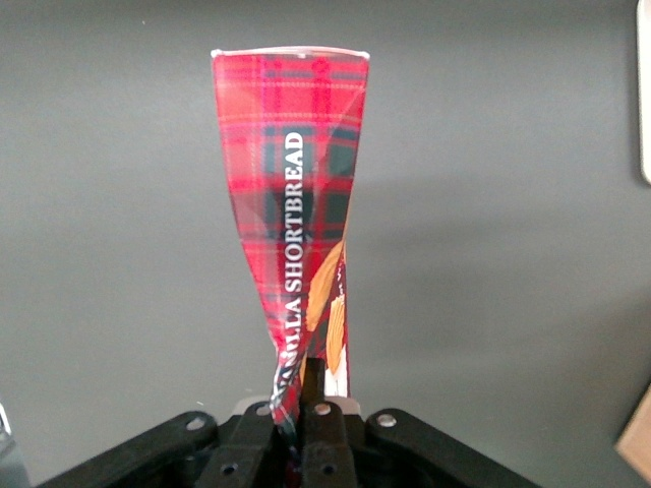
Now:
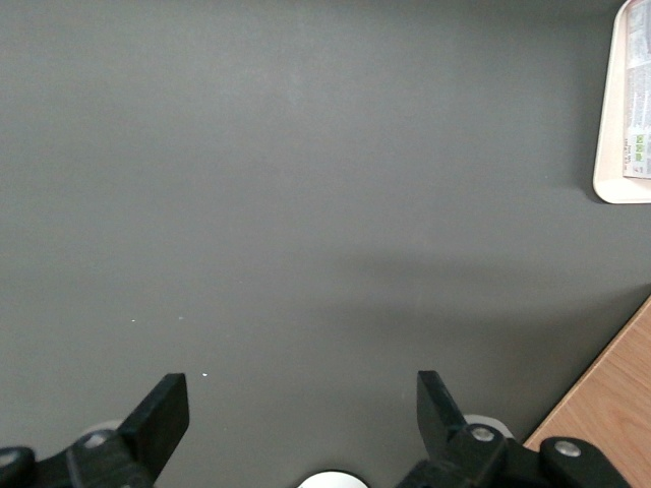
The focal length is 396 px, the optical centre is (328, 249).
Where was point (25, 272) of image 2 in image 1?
[79, 376]
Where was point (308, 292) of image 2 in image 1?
[375, 335]
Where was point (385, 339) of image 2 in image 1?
[460, 364]
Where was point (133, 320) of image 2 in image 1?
[200, 401]
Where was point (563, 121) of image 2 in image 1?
[601, 115]
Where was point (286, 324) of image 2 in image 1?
[358, 371]
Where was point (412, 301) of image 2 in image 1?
[481, 321]
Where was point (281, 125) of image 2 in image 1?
hidden
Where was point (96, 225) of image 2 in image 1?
[144, 313]
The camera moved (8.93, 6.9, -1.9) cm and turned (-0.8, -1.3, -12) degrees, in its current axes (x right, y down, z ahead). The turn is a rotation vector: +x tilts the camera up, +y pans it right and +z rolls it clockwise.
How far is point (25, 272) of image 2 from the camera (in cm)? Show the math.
Same point in image 1: (79, 376)
Lens distortion: small
Corrected for the turn = (79, 376) rotated by (0.8, 1.3, 12) degrees = (72, 316)
Disparity in x = 72 - 25 = 47 px
Pixels from centre = 72 - 328 = -256 px
Depth = (focal length * move right - pixels from centre * move ahead) / disparity = (396 * 8.93 - (-256) * (-1.9)) / 47 = (3536.28 - 486.4) / 47 = 3049.88 / 47 = 64.9 cm
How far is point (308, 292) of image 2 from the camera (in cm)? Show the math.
Same point in image 1: (375, 335)
Lens distortion: small
Corrected for the turn = (375, 335) rotated by (0.8, 1.3, 12) degrees = (366, 338)
Disparity in x = 366 - 308 = 58 px
Pixels from centre = 366 - 328 = 38 px
Depth = (focal length * move right - pixels from centre * move ahead) / disparity = (396 * 8.93 - 38 * (-1.9)) / 58 = (3536.28 - (-72.2)) / 58 = 3608.48 / 58 = 62.2 cm
